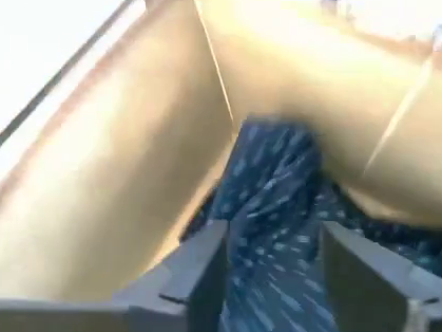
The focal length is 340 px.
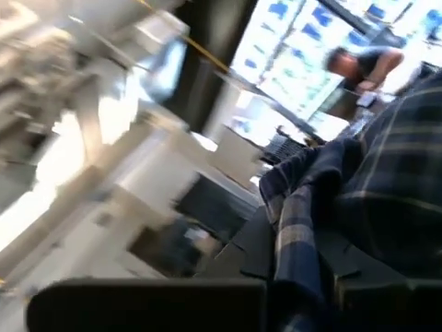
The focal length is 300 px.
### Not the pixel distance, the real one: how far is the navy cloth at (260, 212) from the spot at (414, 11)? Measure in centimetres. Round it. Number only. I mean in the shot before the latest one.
35

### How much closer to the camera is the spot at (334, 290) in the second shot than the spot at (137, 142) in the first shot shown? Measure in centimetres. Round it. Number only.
19

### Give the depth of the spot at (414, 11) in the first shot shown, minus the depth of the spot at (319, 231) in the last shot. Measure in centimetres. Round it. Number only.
34

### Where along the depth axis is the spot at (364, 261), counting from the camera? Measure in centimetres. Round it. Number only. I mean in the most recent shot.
6

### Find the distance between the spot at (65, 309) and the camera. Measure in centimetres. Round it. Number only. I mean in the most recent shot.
4

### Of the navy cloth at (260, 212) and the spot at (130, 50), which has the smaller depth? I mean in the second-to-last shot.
spot at (130, 50)

